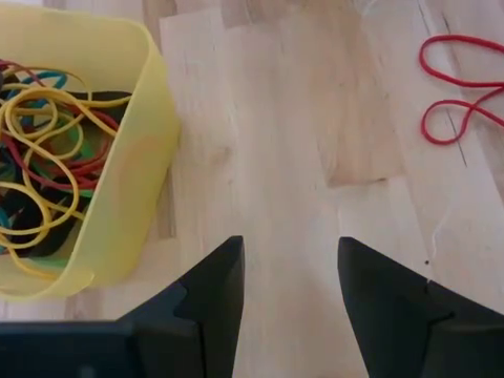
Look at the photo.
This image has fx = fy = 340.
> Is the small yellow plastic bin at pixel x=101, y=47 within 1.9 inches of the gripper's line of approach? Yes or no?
No
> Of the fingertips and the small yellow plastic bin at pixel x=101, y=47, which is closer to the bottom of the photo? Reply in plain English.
The fingertips are nearer the bottom of the photo than the small yellow plastic bin at pixel x=101, y=47.
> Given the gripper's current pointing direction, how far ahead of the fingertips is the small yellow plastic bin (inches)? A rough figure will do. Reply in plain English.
Ignoring sideways offset, the small yellow plastic bin is ahead of the fingertips along the tool axis by 3 inches.
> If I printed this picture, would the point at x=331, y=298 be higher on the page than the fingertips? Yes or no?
No.
